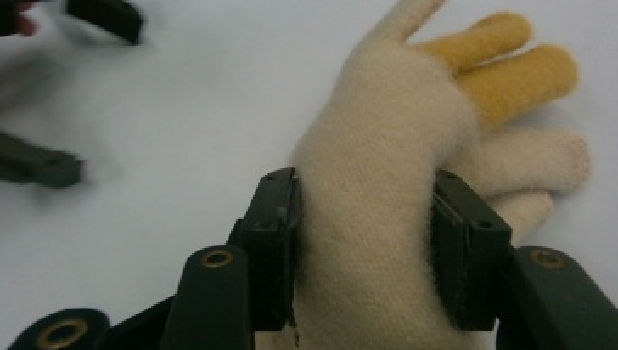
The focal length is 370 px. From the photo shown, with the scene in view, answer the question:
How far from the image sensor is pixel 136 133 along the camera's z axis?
0.19m

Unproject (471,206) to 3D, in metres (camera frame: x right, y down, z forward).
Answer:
(0.035, 0.007, 0.077)

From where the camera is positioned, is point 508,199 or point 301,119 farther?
point 301,119

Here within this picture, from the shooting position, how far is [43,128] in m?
0.21

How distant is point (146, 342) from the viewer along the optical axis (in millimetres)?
62

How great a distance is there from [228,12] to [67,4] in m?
0.09

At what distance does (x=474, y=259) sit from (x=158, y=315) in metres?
0.06

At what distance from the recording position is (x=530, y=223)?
0.11 meters

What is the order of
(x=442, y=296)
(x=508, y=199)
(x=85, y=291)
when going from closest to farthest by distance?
(x=442, y=296) < (x=508, y=199) < (x=85, y=291)

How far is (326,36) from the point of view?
7.92 inches

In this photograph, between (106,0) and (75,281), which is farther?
(106,0)

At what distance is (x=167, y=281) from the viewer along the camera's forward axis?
0.15 m

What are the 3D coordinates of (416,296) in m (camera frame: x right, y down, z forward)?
(0.022, 0.025, 0.074)

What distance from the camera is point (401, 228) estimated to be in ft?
0.27

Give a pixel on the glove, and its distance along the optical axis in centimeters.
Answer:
(391,143), 9.0 centimeters

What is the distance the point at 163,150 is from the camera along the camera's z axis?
18.5cm

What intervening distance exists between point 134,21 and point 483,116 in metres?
0.20

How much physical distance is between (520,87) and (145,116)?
0.17 meters
